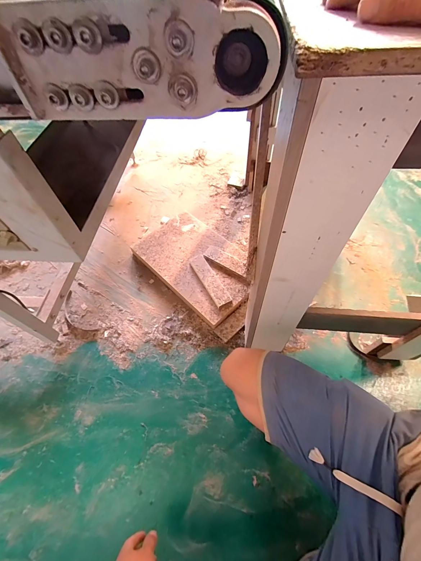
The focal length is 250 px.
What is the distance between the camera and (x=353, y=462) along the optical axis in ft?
1.436

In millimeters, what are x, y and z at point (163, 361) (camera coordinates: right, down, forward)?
(-168, 288, 893)

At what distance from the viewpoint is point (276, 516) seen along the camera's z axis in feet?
2.147

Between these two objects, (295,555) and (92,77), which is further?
(295,555)

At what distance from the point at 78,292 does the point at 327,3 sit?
1.114 m

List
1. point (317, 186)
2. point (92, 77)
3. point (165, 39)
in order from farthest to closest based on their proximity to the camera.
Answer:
point (317, 186) > point (92, 77) > point (165, 39)

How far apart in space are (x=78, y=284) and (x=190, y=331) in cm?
54.9

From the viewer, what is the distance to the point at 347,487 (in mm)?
425

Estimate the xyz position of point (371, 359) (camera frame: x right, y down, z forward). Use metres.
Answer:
(0.557, 0.274, 0.866)

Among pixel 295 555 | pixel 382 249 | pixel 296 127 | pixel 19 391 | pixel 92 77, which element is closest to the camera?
pixel 92 77

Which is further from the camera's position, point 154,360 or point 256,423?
point 154,360

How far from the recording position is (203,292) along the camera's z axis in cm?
98.1

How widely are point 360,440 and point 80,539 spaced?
2.445ft

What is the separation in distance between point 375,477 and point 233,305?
61.0 cm

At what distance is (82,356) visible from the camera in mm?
913

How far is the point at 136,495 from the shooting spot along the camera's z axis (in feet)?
2.267

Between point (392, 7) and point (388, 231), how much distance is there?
1.204 meters

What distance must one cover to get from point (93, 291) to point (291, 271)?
886mm

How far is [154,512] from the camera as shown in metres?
0.668

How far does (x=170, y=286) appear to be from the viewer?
105.2 centimetres

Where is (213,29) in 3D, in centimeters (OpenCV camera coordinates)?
(0.3, -18.4, 18.3)

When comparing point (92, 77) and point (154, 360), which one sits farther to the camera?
point (154, 360)

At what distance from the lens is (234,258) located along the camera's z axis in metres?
1.054
